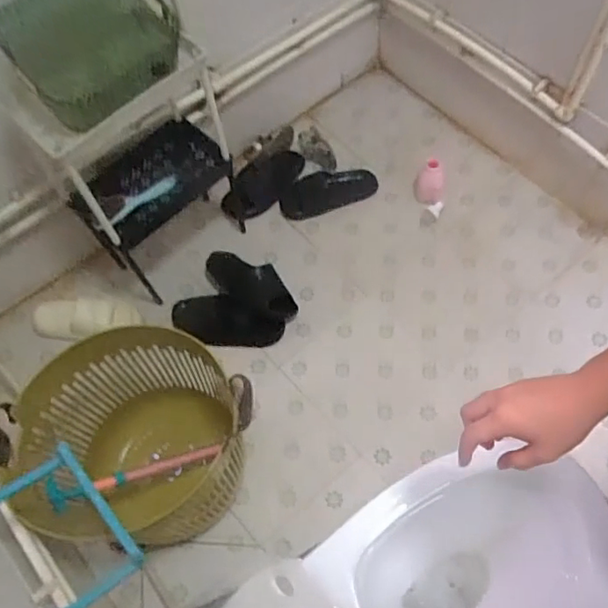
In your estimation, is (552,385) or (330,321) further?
(330,321)

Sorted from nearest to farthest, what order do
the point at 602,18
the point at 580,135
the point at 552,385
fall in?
the point at 552,385, the point at 602,18, the point at 580,135

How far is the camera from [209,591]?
1.109m

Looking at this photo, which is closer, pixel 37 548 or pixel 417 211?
pixel 37 548

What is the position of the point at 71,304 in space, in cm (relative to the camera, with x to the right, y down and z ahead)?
(-56.2, 0.8, 142.1)

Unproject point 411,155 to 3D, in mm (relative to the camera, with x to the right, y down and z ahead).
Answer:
(311, -417, 1622)

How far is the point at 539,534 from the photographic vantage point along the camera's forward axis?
89.2 cm

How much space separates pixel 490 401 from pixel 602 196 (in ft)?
3.476

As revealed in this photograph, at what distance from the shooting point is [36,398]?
1048 mm

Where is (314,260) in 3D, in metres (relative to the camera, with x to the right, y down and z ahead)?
(0.032, -0.106, 1.451)

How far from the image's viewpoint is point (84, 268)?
4.909ft

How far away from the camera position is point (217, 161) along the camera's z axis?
1318 mm

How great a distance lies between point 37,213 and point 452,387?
3.347ft

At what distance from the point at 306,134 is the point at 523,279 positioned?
70.1cm

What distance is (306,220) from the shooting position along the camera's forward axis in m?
1.544

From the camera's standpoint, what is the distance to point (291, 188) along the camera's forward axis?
1.561m

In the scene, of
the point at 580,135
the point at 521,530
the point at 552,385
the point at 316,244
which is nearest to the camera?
the point at 552,385

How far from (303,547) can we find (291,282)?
24.93 inches

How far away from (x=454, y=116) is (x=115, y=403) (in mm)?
1225

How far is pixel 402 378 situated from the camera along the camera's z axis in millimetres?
1300

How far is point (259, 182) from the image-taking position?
61.10 inches

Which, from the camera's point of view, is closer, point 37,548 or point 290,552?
point 37,548

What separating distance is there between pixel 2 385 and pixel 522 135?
147.8cm
